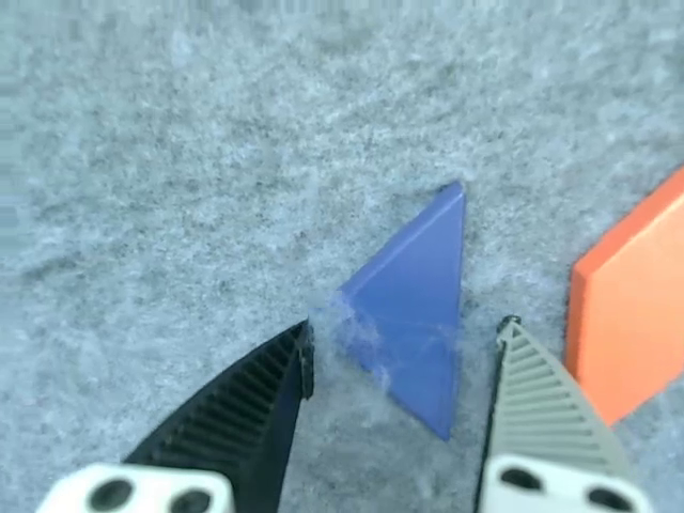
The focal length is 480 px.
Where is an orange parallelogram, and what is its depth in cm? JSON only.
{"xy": [625, 315], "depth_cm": 10.8}
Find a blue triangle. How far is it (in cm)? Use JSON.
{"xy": [404, 293], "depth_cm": 11.1}
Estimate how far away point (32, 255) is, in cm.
12.4
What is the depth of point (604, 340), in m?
0.110
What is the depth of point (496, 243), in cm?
11.4
